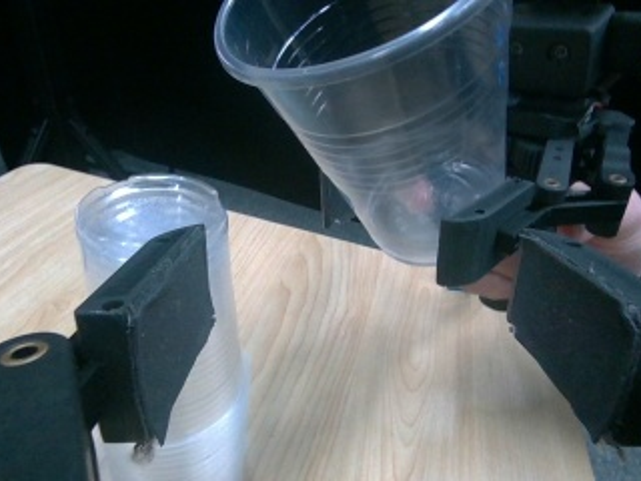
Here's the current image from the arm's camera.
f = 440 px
- How far does the camera sit from the spot at pixel (x=537, y=199), in centimetres? Format: JSON
- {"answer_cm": 14.0}
- Depth reading at the spot at pixel (x=245, y=211), in centimetres? Format: JSON
- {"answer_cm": 137.0}
- How far into the scene is the spot at pixel (x=531, y=319), counting from the camera, in centimetres? Format: JSON
- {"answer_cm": 9.1}
- Can you tell how much farther the camera is from the spot at pixel (x=107, y=83) than from the spot at pixel (x=609, y=125), in centimetres? Format: JSON
- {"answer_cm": 121.6}
- Depth estimate for the spot at pixel (x=615, y=335), please. In centimetres, please. Format: JSON
- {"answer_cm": 6.8}
- What's the range from the camera to the spot at pixel (x=141, y=63), in centimetres? Format: JSON
- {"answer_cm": 131.7}
